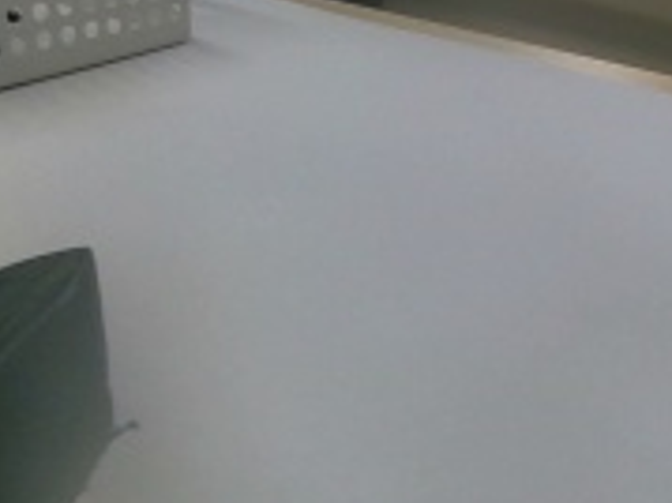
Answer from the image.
**the spot at (317, 362) further from lens than the spot at (565, 5)
Return JSON.**
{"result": false}

**Compute the depth of the spot at (178, 234) in camera coordinates. (in m) Return JSON.**
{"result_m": 0.321}

**Judging from the image, how far is the spot at (568, 13) from the spot at (73, 174)? (in m) Return JSON.**
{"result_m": 1.386}

**If I'm looking through this camera, how far away is the spot at (140, 20)? (in m) Return JSON.**
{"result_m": 0.504}

